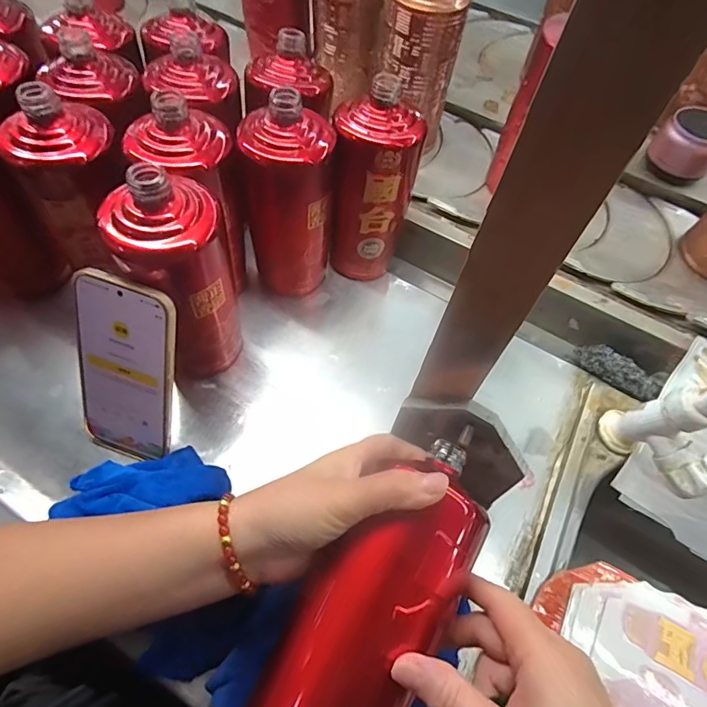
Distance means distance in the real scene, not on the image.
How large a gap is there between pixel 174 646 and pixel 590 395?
1.378ft

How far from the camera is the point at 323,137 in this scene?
37.5 centimetres

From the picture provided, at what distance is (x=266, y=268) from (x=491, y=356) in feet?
0.94

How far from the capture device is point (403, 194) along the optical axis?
17.06 inches

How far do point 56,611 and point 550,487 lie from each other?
376 mm

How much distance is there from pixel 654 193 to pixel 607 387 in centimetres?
27.9

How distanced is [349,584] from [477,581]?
75 millimetres

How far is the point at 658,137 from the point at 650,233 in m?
0.12

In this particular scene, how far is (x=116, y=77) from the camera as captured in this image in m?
0.40

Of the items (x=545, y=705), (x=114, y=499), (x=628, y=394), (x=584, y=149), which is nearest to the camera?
(x=584, y=149)

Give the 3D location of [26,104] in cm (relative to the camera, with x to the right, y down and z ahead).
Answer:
(-23.4, -17.8, 32.6)

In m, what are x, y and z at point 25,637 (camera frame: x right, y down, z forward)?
(-0.175, 0.151, 0.242)

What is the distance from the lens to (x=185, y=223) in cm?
31.3

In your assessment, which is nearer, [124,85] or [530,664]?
[530,664]

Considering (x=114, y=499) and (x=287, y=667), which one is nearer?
(x=287, y=667)

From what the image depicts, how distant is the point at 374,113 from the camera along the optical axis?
0.39 metres

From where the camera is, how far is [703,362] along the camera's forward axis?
0.44 meters

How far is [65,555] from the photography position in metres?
0.26

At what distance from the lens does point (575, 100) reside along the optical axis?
0.15 meters

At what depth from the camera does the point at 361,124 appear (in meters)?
0.40

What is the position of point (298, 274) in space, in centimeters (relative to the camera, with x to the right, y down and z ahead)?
(-5.7, -8.2, 47.0)

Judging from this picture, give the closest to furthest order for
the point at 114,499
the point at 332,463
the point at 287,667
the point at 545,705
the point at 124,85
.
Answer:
1. the point at 545,705
2. the point at 287,667
3. the point at 332,463
4. the point at 114,499
5. the point at 124,85

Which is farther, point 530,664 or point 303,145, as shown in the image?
point 303,145
